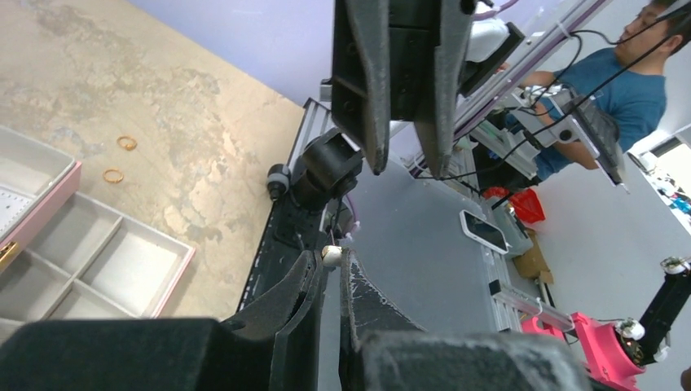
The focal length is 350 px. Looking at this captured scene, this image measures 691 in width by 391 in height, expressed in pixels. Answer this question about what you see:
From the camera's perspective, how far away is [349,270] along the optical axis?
0.112 m

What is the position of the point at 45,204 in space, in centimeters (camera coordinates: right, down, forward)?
(-27.8, 0.5, 31.5)

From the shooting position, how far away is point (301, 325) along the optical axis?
7.1 cm

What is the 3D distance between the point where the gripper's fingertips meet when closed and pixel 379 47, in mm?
91

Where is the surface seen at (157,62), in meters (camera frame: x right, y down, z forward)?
(-0.335, -0.237, 0.602)

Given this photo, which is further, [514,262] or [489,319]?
[514,262]

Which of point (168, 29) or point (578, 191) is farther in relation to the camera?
point (578, 191)

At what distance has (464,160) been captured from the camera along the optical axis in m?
1.092

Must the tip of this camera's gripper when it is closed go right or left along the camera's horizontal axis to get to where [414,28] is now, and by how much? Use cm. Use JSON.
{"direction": "right", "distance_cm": 4.1}

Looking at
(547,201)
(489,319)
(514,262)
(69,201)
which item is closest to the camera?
(69,201)

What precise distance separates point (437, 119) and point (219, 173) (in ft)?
1.531

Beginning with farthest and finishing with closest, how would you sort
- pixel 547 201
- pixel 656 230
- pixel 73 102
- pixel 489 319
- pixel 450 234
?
pixel 547 201, pixel 656 230, pixel 450 234, pixel 489 319, pixel 73 102

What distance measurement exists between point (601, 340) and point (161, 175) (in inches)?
38.12

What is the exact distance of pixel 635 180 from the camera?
2.475m

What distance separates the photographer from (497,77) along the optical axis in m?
0.693

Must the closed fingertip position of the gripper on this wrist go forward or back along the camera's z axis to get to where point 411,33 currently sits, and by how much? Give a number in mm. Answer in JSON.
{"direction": "forward", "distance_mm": 33}

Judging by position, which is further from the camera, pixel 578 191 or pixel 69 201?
pixel 578 191

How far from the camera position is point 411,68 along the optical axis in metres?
0.189

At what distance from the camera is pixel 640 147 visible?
2694mm

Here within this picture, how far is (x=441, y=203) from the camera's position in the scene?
0.865 m

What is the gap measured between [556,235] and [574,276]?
0.381 m

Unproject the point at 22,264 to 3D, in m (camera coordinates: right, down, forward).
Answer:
(-0.312, 0.062, 0.329)

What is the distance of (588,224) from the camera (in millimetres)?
2627

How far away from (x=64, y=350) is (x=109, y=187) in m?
0.486

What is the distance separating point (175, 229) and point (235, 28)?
443 mm

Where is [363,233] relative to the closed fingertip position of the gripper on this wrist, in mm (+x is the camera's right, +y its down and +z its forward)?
(30, 38, 490)
